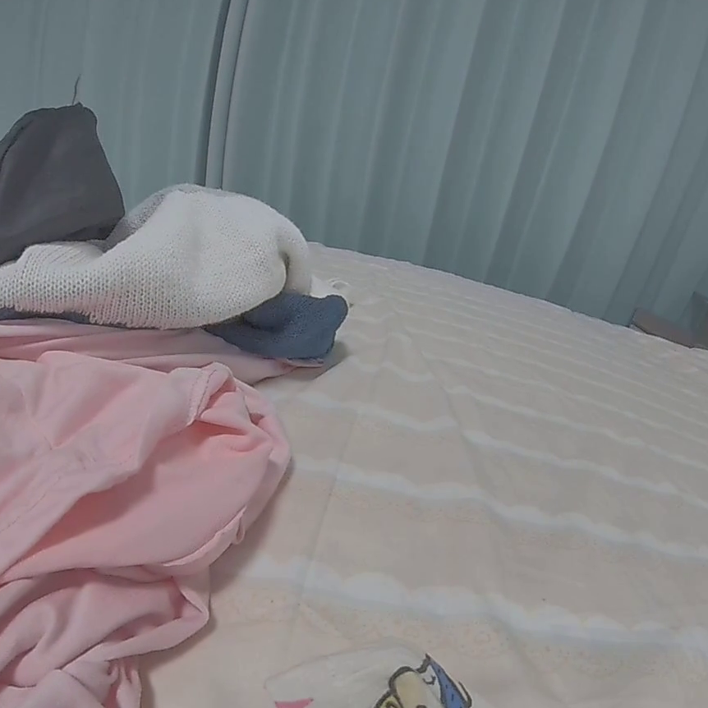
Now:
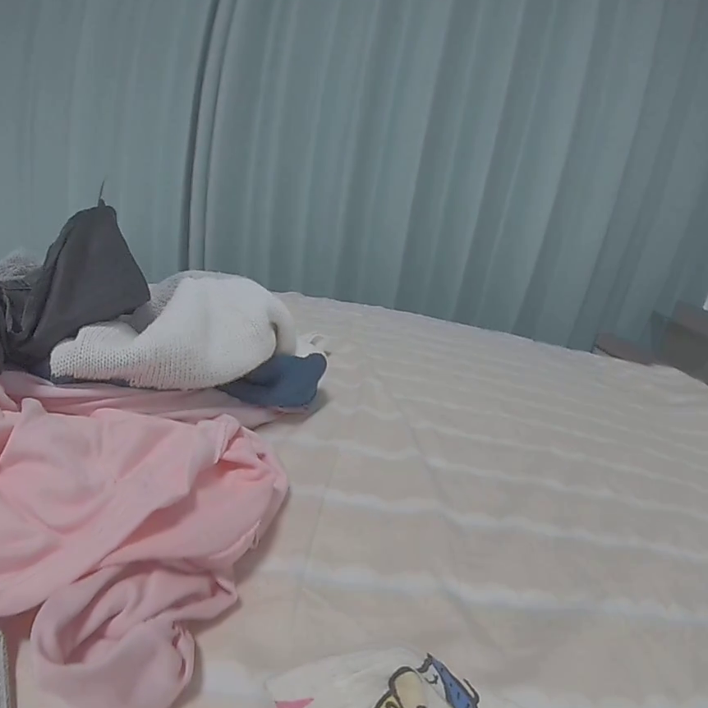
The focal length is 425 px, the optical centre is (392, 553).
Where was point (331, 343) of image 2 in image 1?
[354, 293]
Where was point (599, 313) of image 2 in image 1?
[638, 289]
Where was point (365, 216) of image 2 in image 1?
[395, 168]
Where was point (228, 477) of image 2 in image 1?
[207, 446]
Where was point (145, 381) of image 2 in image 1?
[110, 316]
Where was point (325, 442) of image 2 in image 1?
[341, 404]
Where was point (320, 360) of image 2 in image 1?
[340, 305]
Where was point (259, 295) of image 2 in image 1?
[267, 216]
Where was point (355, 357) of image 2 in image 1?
[380, 310]
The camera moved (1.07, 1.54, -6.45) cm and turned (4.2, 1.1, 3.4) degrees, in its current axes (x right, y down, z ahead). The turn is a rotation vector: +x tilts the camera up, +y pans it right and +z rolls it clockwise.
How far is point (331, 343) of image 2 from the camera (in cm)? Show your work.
In image 1: (354, 293)
Lens distortion: too large to triangulate
Estimated depth: about 59.7 cm
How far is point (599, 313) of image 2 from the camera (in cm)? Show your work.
In image 1: (638, 289)
Lens distortion: too large to triangulate
Estimated depth: about 131.1 cm
